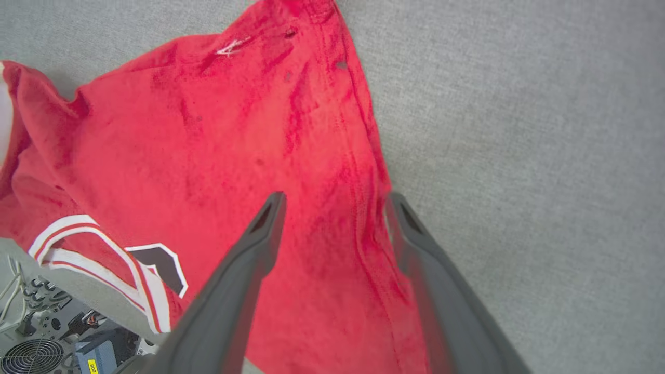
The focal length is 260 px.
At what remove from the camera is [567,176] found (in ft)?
0.534

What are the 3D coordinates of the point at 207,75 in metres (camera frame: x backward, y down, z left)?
(-0.184, -0.080, 0.090)

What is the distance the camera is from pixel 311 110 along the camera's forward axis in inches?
6.87

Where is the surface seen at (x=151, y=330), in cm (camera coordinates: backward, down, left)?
(-21.2, 12.4, 15.3)

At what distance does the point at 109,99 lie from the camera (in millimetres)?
192

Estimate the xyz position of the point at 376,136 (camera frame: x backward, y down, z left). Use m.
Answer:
(-0.173, -0.033, -0.031)

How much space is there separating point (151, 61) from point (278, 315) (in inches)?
8.17

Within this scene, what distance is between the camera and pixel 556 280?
16.6cm

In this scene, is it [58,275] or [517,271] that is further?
[58,275]

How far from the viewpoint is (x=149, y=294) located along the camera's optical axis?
19.9 centimetres

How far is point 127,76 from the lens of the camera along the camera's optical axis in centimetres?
19.0

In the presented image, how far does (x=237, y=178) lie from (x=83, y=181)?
122mm

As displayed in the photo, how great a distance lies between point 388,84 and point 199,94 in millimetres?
137

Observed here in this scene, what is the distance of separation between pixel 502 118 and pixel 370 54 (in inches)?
3.84

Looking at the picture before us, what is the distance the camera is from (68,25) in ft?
0.666

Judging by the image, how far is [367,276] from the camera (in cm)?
16.4

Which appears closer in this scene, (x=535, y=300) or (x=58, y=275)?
(x=535, y=300)

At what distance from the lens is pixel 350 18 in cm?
17.7

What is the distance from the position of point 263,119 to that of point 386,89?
0.287 ft

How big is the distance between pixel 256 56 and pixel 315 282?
0.160 metres

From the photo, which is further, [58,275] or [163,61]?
[58,275]
